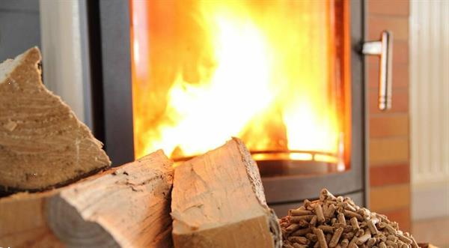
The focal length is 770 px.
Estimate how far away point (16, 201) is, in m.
1.023
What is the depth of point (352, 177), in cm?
155.7
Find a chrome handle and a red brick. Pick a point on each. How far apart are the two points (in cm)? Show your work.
Chrome handle: at (383, 66), depth ≈ 155.9 cm
Red brick: at (389, 25), depth ≈ 183.8 cm
Offset across the image ≈ 13.7 cm
Depth offset = 183.8 - 155.9 = 27.9 cm
Distance = √(offset across the image² + depth offset²) = √(13.7² + 27.9²) = 31.1 cm
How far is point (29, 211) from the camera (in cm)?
101.7
